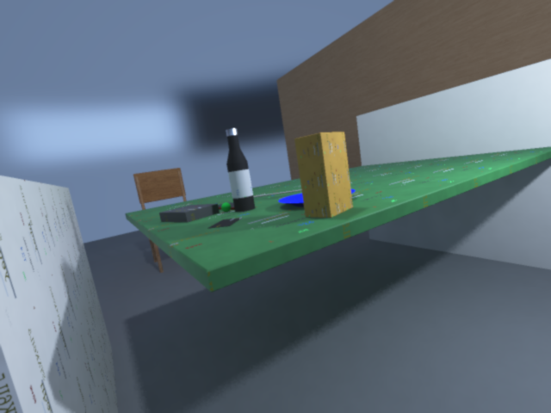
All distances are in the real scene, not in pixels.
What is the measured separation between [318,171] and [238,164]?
302mm

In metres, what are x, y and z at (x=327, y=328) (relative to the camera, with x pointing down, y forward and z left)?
(0.532, 1.200, -0.227)

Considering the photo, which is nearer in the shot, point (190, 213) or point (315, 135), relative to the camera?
point (315, 135)

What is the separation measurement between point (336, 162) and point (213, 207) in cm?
41.0

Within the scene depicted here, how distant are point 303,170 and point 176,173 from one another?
2380mm

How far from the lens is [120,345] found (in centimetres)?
131.8

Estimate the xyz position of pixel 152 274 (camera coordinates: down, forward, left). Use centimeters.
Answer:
(56.5, 226.7, 101.2)

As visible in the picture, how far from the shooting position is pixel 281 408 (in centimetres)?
84.3

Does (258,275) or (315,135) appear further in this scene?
(258,275)

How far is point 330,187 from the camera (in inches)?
20.63

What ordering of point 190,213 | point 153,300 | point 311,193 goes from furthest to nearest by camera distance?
point 153,300 > point 190,213 > point 311,193

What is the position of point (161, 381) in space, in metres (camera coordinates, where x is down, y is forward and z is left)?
(0.660, 1.035, 0.430)

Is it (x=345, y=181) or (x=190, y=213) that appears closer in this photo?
(x=345, y=181)

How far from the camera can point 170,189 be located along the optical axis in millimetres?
2658

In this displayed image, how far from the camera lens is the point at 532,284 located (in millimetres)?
1287

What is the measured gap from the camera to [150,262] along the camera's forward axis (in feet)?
8.62

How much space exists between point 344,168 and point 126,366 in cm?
122.2

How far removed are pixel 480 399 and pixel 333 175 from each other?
79.5cm

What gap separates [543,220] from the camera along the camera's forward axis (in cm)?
137.3

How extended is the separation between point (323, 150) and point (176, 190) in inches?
95.42

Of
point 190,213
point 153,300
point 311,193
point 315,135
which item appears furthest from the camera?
point 153,300

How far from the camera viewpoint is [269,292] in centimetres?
161.8

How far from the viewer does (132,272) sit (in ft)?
7.95
